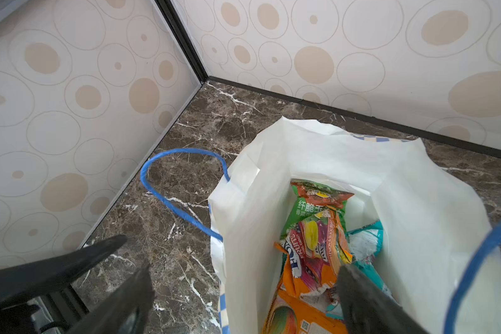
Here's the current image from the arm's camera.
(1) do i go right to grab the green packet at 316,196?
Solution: Yes
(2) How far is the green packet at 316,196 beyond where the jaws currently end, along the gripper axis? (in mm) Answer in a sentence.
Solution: Ignoring sideways offset, the green packet at 316,196 is ahead of the fingertips along the approach axis by 286 mm.
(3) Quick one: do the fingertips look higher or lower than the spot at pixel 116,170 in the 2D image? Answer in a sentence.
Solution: In the 2D image, the fingertips appear lower than the spot at pixel 116,170.
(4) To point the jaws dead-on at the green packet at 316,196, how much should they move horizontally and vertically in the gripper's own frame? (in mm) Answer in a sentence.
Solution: To center the green packet at 316,196 on the tool axis, the gripper moves 140 mm to the right and 165 mm down.
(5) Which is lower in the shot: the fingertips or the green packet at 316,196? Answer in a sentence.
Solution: In the shot, the fingertips appear lower than the green packet at 316,196.
